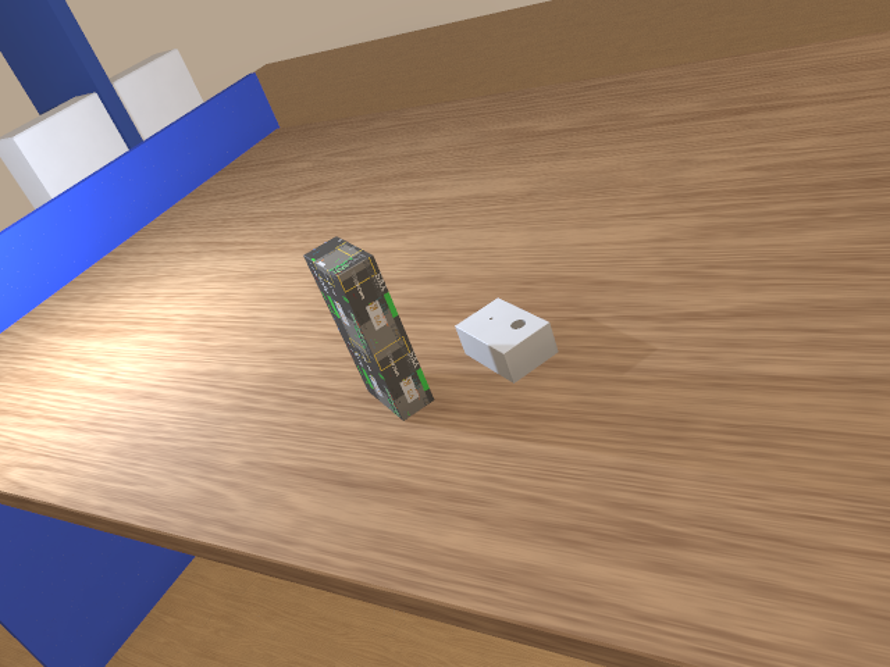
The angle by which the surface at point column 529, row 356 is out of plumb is 0°.
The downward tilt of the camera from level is 31°.
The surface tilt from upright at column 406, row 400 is 0°.
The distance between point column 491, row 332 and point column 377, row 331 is 13.2 centimetres.
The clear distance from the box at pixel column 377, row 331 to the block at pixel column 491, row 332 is 6.9 centimetres.
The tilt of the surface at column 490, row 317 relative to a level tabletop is 0°.
